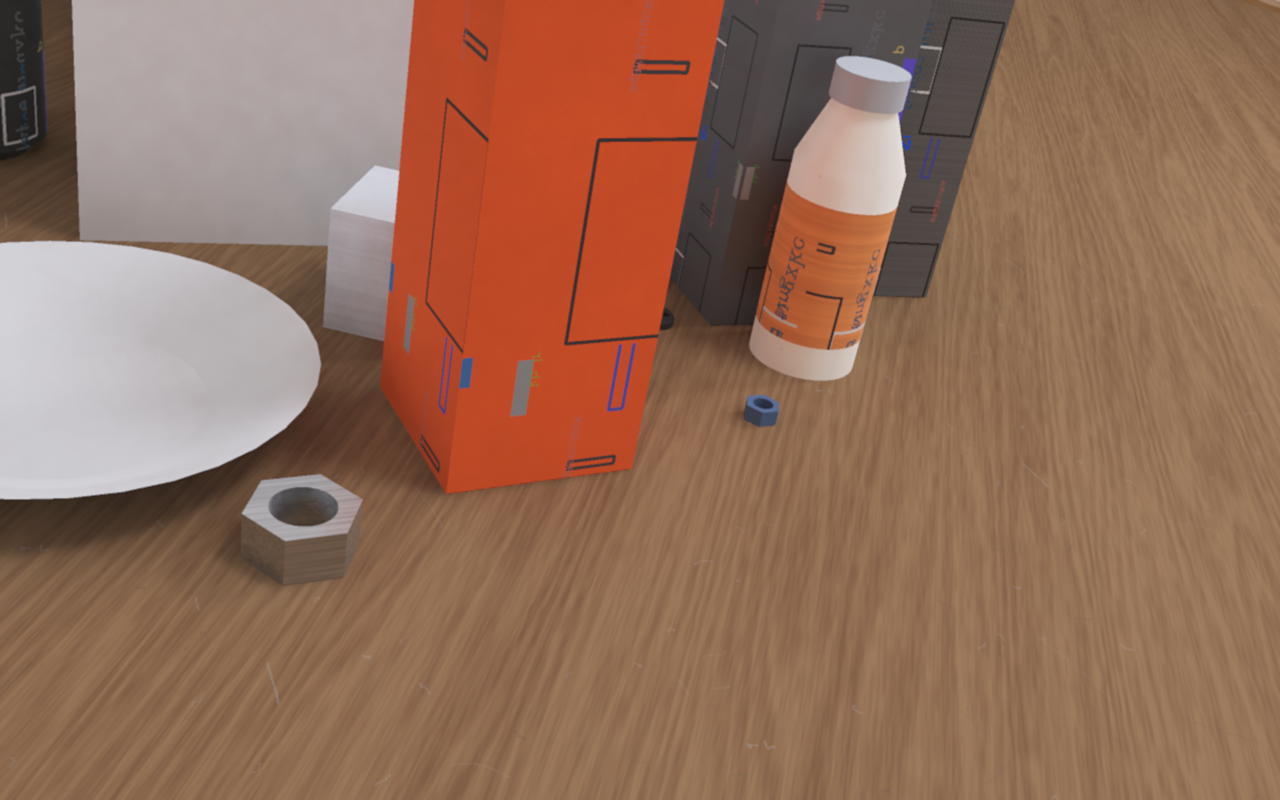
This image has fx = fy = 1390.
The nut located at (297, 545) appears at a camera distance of 412 millimeters.
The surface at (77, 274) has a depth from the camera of 530 millimeters.
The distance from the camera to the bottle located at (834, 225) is 557 millimeters.
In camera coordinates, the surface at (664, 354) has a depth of 589 millimeters.
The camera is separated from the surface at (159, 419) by 476 millimeters.
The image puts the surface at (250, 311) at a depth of 522 millimeters.
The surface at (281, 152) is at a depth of 596 millimeters.
